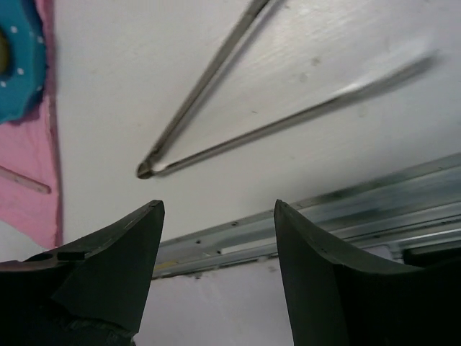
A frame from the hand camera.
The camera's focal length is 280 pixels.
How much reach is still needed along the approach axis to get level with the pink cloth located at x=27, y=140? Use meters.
approximately 0.193 meters

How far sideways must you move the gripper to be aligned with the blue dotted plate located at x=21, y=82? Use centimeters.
left by 24.9 centimeters

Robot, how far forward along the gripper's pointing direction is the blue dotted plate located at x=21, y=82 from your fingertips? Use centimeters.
approximately 22.1 centimeters

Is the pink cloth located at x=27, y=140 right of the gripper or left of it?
left

